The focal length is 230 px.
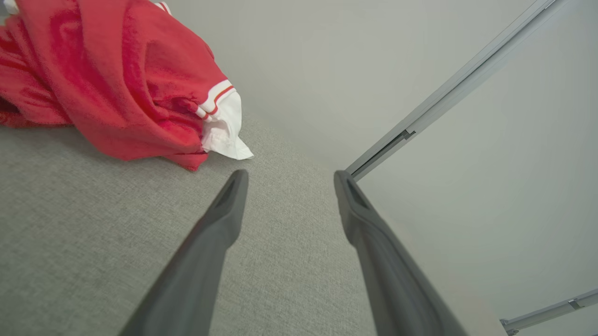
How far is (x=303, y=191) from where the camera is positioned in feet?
1.10

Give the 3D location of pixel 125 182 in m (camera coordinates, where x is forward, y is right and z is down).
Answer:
(0.182, -0.139, 0.017)

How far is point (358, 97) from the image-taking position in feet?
2.18

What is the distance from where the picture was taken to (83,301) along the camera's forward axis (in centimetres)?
12.6

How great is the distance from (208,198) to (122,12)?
0.16 m

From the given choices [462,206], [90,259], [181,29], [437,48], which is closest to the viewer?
[90,259]

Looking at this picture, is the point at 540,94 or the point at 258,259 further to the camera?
the point at 540,94

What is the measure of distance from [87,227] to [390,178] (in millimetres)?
775

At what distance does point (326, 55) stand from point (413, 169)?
1.481 feet

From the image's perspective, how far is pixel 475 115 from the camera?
2.076 ft

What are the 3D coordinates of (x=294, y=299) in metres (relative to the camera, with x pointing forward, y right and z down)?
(0.207, -0.003, 0.126)

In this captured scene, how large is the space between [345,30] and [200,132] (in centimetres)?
52.3

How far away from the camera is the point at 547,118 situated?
1.959 feet

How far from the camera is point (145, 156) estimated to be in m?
0.19

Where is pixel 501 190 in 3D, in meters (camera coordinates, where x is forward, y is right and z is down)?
(0.721, 0.662, 0.093)

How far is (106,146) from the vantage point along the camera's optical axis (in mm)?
166

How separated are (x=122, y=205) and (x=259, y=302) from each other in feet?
0.43

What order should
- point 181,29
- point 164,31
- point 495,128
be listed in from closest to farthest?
point 164,31 < point 181,29 < point 495,128

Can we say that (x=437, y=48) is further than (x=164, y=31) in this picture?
Yes

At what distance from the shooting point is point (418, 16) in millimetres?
547

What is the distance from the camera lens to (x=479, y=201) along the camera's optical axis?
2.475ft

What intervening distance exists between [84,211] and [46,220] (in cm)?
2.0

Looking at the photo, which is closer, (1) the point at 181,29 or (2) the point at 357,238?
(2) the point at 357,238
